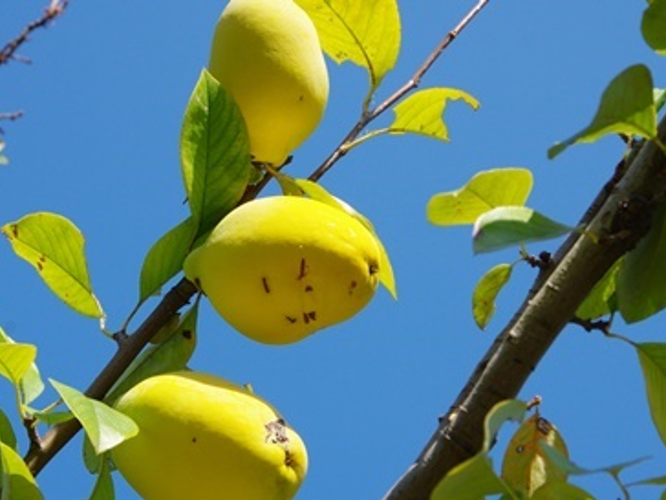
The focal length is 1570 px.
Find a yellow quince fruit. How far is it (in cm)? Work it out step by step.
Pixel: (286, 268)
Edge pixels: (185, 273), (385, 259)
Size in the image = √((385 − 185)² + (273 − 259)²) = 200 px
Physical size ≈ 10.5 cm
Distance from the camera = focal length × physical size / size in the image = 1570 × 10.5 / 200 = 82.4 cm
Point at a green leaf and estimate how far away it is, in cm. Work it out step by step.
Pixel: (213, 152)
Edge pixels: (205, 70), (213, 226)
Size in the image = √((213 − 205)² + (226 − 70)²) = 156 px
Physical size ≈ 8.8 cm
Distance from the camera = focal length × physical size / size in the image = 1570 × 8.8 / 156 = 88.6 cm
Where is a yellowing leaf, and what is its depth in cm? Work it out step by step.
Pixel: (55, 257)
Edge pixels: (24, 217), (99, 315)
Size in the image = √((99 − 24)² + (315 − 217)²) = 123 px
Physical size ≈ 7.3 cm
Distance from the camera = focal length × physical size / size in the image = 1570 × 7.3 / 123 = 93.2 cm
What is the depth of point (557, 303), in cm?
78.8
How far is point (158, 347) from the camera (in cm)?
88.2
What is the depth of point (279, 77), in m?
0.909
